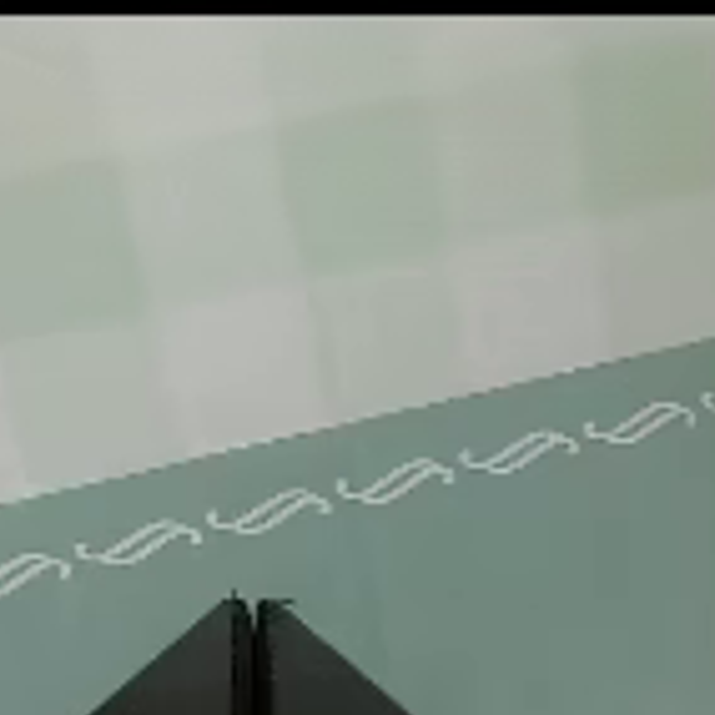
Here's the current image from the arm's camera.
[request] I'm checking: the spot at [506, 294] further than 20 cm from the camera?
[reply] Yes.
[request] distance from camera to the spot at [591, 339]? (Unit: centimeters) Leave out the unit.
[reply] 33
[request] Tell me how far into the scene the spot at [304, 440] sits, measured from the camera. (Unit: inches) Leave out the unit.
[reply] 12
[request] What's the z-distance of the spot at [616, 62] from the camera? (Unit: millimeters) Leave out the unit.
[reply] 325
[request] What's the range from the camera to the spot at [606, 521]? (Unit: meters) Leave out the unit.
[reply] 0.34
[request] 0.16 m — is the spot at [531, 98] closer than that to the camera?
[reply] No.
